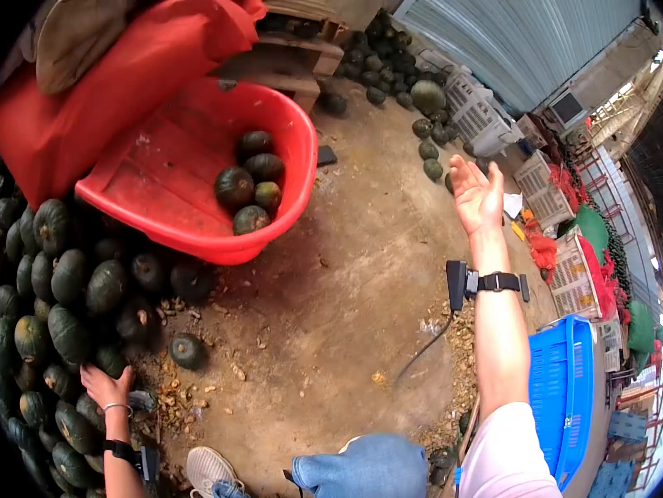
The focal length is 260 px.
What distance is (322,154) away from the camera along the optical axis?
2.748 ft

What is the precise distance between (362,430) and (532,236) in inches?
64.29

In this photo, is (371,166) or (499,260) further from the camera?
(371,166)

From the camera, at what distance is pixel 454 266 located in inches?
12.56

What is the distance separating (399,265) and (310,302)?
0.324 metres

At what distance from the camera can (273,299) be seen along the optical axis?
598 millimetres

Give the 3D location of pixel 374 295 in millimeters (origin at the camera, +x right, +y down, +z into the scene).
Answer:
(122, 133, 715)

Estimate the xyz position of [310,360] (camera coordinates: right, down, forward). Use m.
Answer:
(-0.054, 0.267, 0.571)

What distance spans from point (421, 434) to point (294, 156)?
85.9 centimetres

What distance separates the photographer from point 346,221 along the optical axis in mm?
784

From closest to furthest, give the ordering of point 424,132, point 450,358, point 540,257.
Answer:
point 450,358 < point 424,132 < point 540,257

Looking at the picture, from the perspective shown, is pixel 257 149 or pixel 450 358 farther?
pixel 450 358

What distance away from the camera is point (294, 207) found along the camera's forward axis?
44.1 centimetres

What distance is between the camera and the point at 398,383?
625mm

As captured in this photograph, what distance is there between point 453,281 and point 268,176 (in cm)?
49.4

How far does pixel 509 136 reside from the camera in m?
1.257

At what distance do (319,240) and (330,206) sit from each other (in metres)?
0.127

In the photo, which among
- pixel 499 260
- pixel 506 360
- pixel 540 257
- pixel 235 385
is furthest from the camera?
pixel 540 257

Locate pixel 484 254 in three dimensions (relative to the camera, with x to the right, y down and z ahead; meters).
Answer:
(0.215, 0.009, 0.314)

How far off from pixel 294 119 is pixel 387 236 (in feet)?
1.521

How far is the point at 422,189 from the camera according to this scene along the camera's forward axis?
100.7cm

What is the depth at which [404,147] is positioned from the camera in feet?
3.542

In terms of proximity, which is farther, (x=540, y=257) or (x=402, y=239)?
(x=540, y=257)
